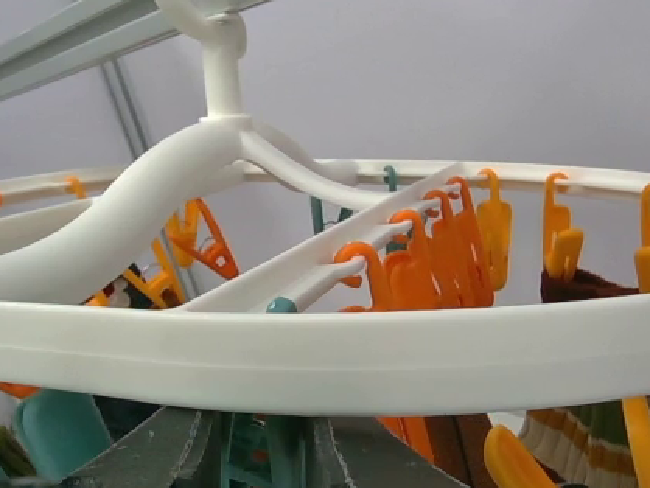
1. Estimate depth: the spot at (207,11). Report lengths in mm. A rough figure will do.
245 mm
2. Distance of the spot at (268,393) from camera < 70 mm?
No
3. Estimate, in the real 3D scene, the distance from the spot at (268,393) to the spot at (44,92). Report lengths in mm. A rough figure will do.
867 mm
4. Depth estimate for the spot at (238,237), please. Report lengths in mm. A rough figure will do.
928 mm
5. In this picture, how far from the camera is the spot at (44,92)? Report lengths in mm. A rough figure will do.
840 mm
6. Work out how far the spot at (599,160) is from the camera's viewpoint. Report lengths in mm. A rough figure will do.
502 mm
